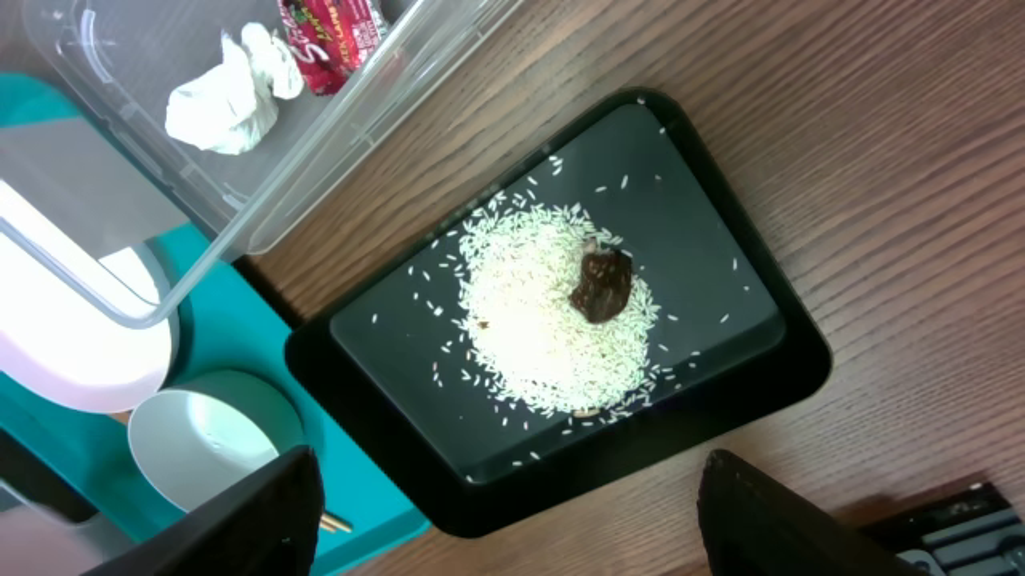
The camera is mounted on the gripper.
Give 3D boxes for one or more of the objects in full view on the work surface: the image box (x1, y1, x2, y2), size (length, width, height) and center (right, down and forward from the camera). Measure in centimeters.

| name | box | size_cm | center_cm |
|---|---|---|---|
| black tray | [287, 90, 830, 536] | [27.2, 19.2, 3.4] | [1.7, 3.7, 31.6] |

